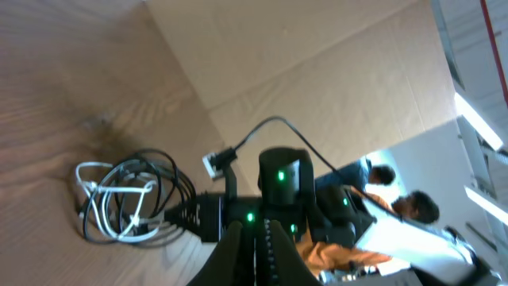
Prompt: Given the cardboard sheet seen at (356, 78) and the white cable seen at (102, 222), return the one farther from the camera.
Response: the cardboard sheet

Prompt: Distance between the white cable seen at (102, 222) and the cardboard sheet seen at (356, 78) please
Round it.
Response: 80 centimetres

